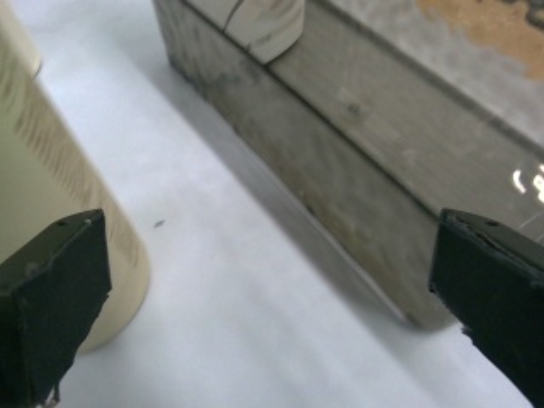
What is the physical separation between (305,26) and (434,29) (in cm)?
9.6

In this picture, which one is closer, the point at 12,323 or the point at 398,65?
the point at 12,323

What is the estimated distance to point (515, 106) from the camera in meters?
0.247

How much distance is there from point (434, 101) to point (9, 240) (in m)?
0.263

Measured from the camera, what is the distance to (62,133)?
0.107 meters

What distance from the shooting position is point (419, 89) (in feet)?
0.885

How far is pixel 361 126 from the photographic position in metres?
0.252

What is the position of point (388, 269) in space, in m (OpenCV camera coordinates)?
(0.053, 0.030, 0.176)

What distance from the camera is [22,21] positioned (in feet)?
1.003

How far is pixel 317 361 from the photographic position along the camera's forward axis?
181 millimetres

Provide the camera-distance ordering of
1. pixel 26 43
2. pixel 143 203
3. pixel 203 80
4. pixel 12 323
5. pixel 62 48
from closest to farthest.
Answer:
pixel 12 323 → pixel 143 203 → pixel 203 80 → pixel 26 43 → pixel 62 48

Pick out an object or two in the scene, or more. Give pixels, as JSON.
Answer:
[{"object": "metal basket", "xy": [388, 170]}]

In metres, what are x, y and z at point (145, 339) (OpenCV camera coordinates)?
(-0.064, 0.068, 0.181)

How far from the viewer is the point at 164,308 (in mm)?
189

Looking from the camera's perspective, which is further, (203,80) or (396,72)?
(396,72)

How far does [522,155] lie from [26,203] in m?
0.268

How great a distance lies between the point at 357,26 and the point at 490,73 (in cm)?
10.7

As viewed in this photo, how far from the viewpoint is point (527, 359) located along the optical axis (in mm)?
70
